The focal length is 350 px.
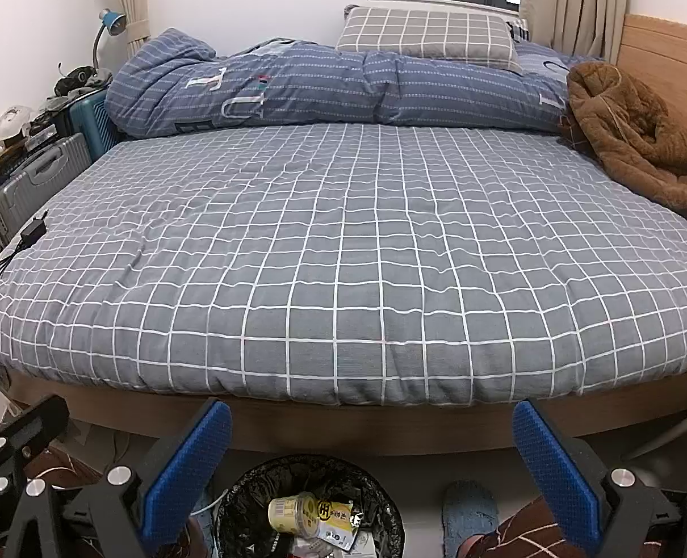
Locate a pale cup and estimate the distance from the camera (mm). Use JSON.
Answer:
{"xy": [289, 513], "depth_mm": 476}

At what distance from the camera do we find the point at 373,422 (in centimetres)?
41.2

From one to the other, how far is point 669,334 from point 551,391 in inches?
8.10

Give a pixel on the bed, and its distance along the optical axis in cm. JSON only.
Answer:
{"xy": [367, 254], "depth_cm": 43.9}

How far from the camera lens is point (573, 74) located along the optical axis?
0.764 meters

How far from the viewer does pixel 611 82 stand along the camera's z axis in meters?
0.664

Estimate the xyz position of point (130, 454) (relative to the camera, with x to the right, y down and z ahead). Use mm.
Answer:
(-586, 450, 727)

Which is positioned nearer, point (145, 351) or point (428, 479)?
point (145, 351)

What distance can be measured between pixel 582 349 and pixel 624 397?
0.682 ft

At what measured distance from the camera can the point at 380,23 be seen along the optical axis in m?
1.011

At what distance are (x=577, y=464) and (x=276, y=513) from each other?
0.571 metres

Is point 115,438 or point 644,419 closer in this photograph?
point 644,419

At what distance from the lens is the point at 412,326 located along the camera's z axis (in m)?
0.353

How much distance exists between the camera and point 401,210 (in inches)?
20.81

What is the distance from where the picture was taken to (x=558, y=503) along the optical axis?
64 millimetres

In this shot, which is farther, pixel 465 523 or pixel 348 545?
pixel 465 523

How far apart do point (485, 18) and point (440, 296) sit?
1.199 meters

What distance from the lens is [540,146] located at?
0.862m

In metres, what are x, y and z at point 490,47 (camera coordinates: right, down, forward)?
(0.441, -0.751, 0.866)
